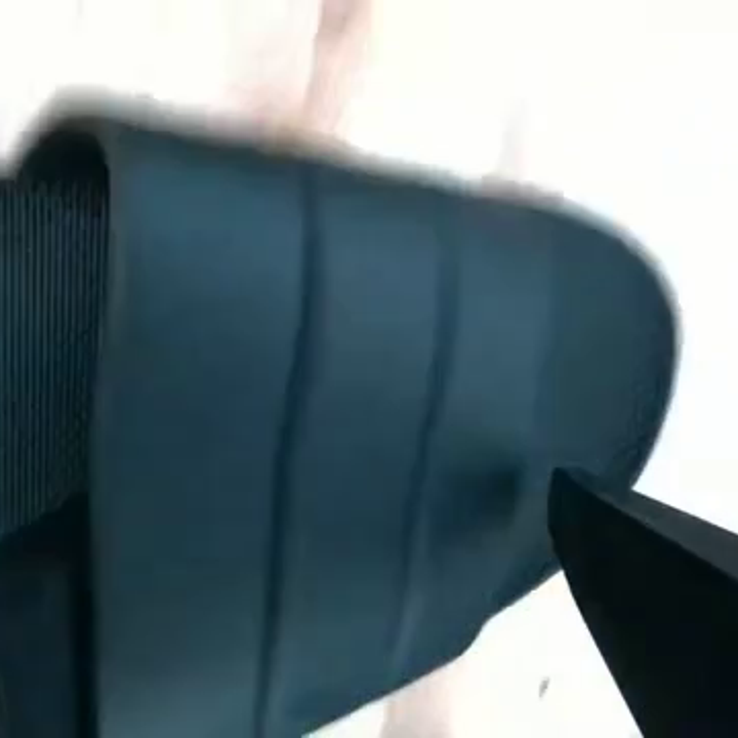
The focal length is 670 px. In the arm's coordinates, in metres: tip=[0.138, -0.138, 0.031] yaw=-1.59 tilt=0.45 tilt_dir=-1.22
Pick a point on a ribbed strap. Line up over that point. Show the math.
Ribbed strap: at (449, 433)
Spot straight below the gripper: (341, 484)
Offset right in the image ≈ 0.023 m
Offset up in the image ≈ 0.005 m
Image right, in the arm's axes = (cos(yaw), sin(yaw)) = (cos(-1.59), sin(-1.59)) = (-0.019, -1.000)
Image up, in the arm's axes = (-sin(yaw), cos(yaw)) = (1.000, -0.019)
Move = offset right · image right + offset up · image up = 0.023 · (-0.019, -1.000) + 0.005 · (1.000, -0.019) = (0.005, -0.023) m
Goal = tip + move = (0.138, -0.138) + (0.005, -0.023) = (0.143, -0.161) m
Length of the move = √(0.005² + (-0.023)²) = 0.024 m
Lined up already (within 0.02 m)? 0.024 ≥ 0.02, so no
